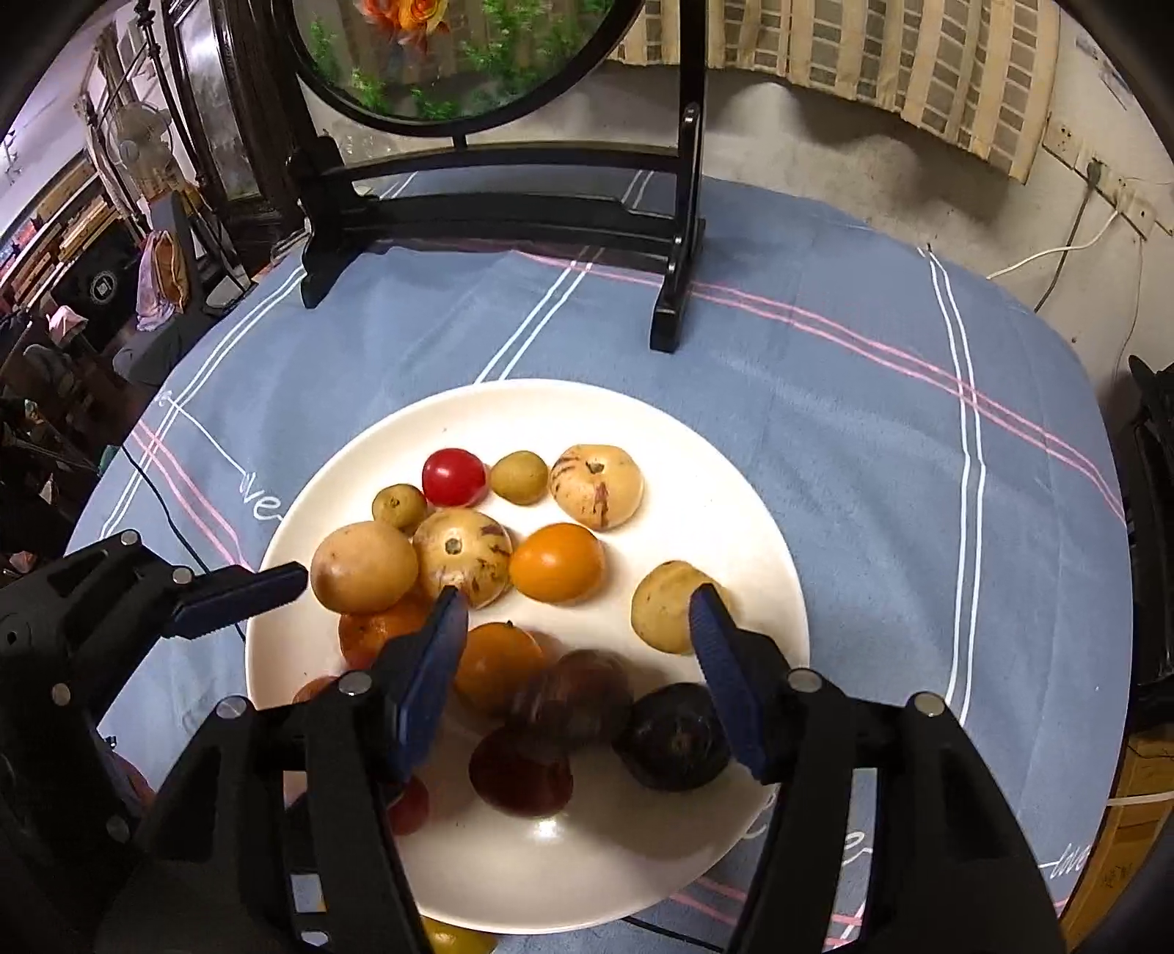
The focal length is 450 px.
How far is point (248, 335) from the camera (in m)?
0.336
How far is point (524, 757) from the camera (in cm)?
13.5
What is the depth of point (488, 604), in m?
0.186
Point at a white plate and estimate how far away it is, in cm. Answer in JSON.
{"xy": [625, 846], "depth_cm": 13.4}
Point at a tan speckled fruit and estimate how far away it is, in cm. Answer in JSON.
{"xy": [662, 594], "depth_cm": 16.3}
